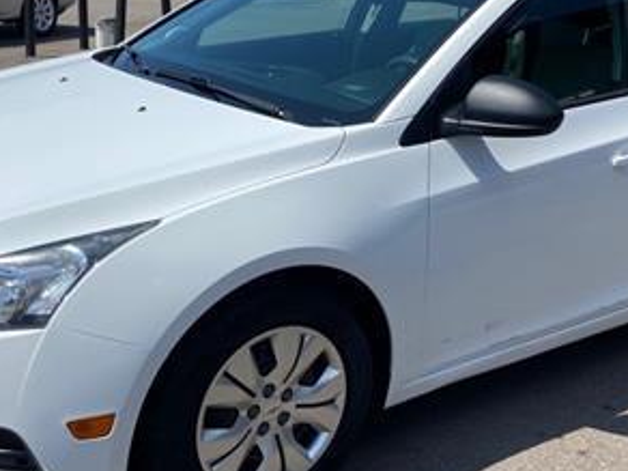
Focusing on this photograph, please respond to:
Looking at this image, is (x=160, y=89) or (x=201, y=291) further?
(x=160, y=89)

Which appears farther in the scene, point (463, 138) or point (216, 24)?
point (216, 24)

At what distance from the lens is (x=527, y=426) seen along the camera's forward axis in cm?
396

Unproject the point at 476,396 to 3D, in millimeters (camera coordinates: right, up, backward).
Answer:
(599, -592, -4204)

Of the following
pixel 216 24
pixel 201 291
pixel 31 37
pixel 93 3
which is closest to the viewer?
pixel 201 291

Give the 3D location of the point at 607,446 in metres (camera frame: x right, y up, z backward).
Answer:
(0.99, -0.71, -3.84)

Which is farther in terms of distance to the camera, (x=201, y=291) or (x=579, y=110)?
(x=579, y=110)

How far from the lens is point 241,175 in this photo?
3.10 metres

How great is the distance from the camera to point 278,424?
10.7 ft

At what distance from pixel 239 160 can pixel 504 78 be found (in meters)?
0.89

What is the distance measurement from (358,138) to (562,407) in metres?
1.43

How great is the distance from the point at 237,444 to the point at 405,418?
1015mm

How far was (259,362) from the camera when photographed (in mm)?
3160

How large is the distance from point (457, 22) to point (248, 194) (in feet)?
3.41

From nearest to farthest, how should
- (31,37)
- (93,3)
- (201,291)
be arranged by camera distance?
(201,291)
(31,37)
(93,3)

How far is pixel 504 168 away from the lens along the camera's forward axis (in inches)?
140

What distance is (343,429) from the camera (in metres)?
3.40

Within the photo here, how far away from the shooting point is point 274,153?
3174 mm

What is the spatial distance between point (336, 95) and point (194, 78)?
1.89 feet

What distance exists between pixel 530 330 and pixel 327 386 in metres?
0.86

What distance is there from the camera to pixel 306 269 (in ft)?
10.4

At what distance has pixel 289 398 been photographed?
3.25 metres

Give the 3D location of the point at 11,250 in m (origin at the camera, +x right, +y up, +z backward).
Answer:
(-0.75, -0.04, -2.86)
